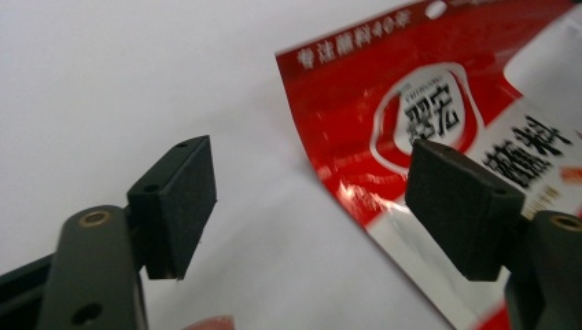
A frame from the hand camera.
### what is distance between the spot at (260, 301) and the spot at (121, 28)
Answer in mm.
Approximately 202 millimeters.

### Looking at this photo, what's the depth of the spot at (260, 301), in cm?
I'd estimate 13 centimeters.

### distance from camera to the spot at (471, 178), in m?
The camera is 0.08 meters from the spot at (471, 178).

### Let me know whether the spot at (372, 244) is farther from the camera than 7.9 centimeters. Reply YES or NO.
YES.

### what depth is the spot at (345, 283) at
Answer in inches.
Roughly 5 inches from the viewpoint.

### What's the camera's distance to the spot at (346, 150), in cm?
I'd estimate 16 centimeters.

